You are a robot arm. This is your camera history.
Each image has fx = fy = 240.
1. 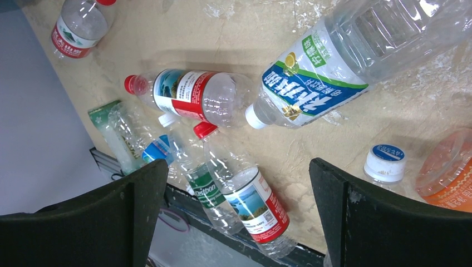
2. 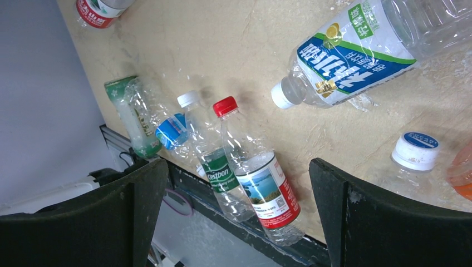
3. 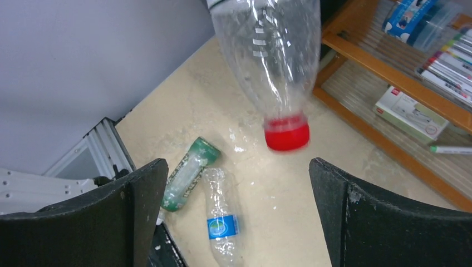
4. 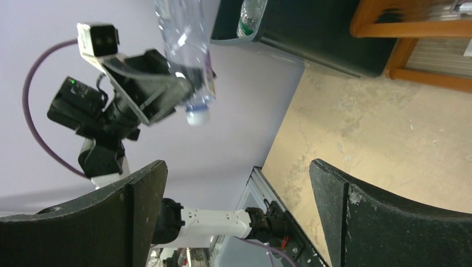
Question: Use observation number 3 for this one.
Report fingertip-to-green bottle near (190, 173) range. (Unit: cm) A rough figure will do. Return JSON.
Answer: {"result_cm": 40}

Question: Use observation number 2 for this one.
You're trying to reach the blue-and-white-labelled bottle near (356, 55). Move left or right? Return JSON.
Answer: {"result": "right"}

